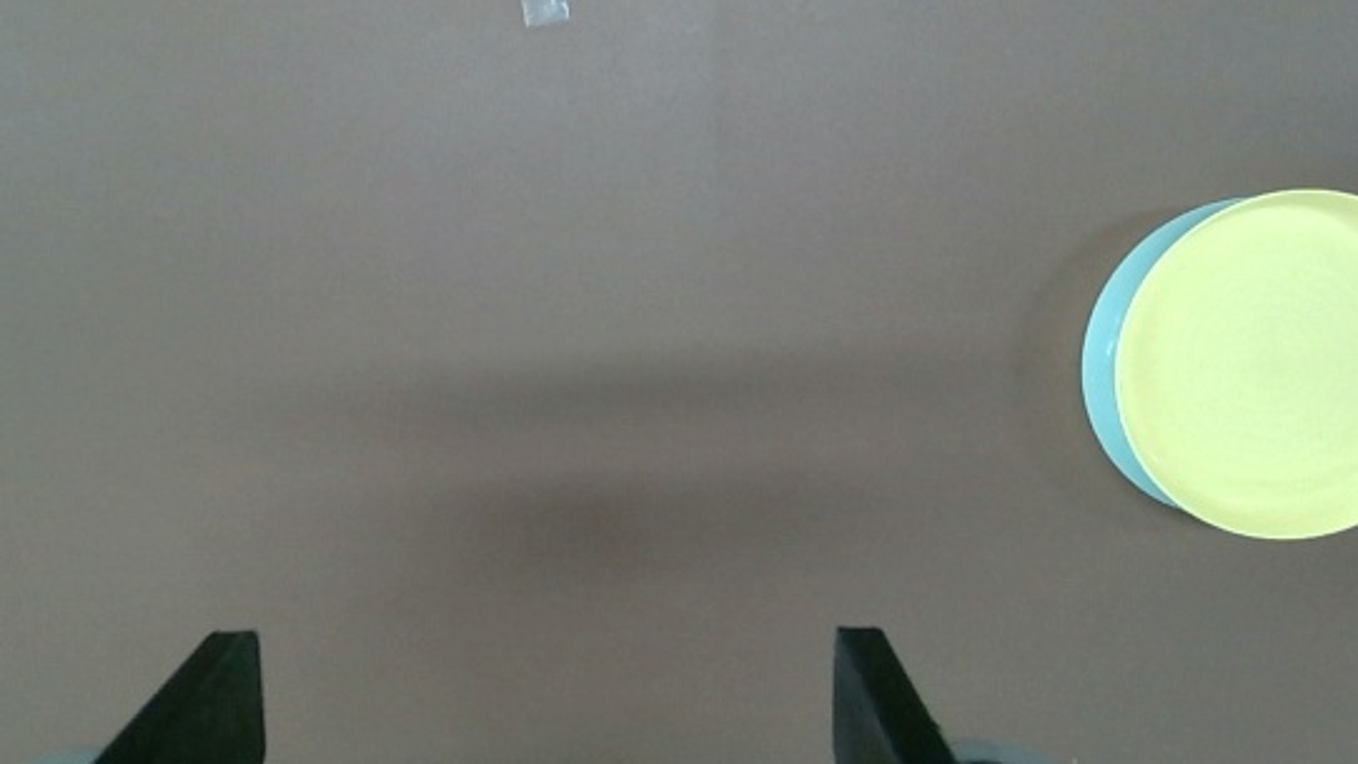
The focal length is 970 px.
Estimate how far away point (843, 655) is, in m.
0.144
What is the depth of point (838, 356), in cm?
54.7
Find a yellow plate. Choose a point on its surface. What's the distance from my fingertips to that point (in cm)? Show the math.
Where the fingertips would meet: pixel (548, 650), depth ≈ 16.4 cm
Yellow plate: pixel (1261, 341), depth ≈ 52.0 cm
Ahead = object depth − fingertip depth = 52.0 − 16.4 = 35.6 cm
Right of the fingertips ≈ 36.3 cm
Down from the fingertips ≈ -3.1 cm
Total distance = √(ahead² + right² + down²) = √(35.6² + 36.3² + (-3.1)²) = 50.9 cm
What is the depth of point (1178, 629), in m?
0.566
